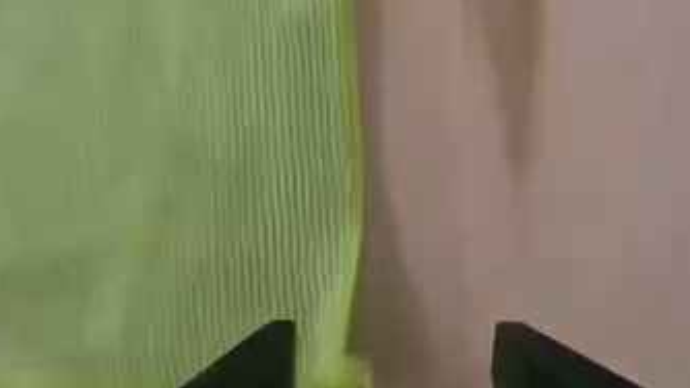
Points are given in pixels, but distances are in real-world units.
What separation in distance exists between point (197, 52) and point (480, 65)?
7.8 centimetres

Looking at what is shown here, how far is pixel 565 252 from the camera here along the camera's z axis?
0.584ft

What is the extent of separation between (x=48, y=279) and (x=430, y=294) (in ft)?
0.32

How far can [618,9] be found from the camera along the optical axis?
193 millimetres

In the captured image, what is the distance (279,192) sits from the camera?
17.8cm

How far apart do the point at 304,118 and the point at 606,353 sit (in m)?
0.10

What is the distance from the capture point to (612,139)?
0.608 feet

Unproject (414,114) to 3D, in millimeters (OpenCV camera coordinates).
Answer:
(19, -21, 184)

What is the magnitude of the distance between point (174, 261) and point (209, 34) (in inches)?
2.47

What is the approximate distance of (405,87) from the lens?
18.5 centimetres

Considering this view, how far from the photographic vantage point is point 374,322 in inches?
6.76

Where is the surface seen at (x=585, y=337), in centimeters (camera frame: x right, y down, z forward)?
(6.3, 3.8, 17.3)

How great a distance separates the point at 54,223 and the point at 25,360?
0.04m

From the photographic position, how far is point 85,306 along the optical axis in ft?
0.56

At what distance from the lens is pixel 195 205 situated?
17.6 cm

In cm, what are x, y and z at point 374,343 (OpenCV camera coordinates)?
(0.8, 3.9, 17.0)

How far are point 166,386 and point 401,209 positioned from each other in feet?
0.25

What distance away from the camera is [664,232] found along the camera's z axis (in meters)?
0.18
